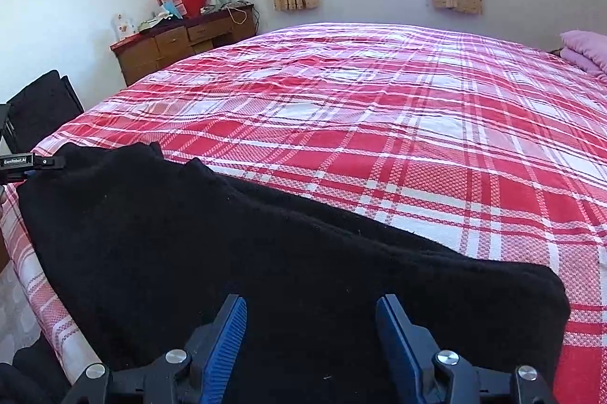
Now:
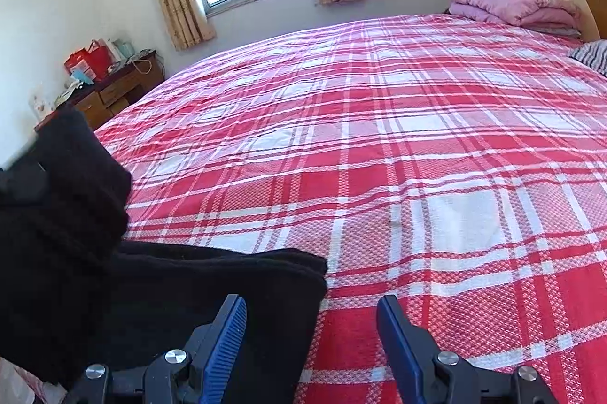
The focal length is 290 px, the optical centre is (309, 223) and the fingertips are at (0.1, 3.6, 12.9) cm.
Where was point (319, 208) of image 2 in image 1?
[526, 223]
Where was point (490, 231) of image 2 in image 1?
out of view
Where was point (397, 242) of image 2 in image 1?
out of view
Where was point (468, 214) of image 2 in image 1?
out of view
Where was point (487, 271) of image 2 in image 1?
out of view
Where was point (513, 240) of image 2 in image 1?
out of view
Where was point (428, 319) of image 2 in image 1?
out of view
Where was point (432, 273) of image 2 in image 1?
out of view
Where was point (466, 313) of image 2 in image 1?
out of view
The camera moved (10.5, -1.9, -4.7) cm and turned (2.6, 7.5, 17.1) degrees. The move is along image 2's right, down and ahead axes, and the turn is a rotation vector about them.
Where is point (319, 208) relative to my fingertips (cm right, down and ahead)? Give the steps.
Same point in image 1: (526, 223)
Lens distortion: too large to triangulate
Depth by eye ≈ 20.6 cm
Right of the camera = (x − centre x) × depth ÷ focal length = (319 − 309) × 20.6 ÷ 290 = 0.7 cm
Down from the camera = (y − centre y) × depth ÷ focal length = (208 − 223) × 20.6 ÷ 290 = -1.1 cm
Offset = (right, down, depth) − fingertips = (0.7, -1.1, 20.6) − (0.1, 3.6, 12.9) = (0.6, -4.7, 7.7) cm
Between the fingers? no
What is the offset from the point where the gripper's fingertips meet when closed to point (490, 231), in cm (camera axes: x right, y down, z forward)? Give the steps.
Same point in image 1: out of view, so can't triangulate
Depth by eye ≈ 13.6 cm
Right of the camera ≈ 9.9 cm
Down from the camera ≈ 0.4 cm
Offset = (right, down, depth) − fingertips = (9.9, 0.4, 13.6) − (0.1, 3.6, 12.9) = (9.8, -3.2, 0.7) cm
Between the fingers? no
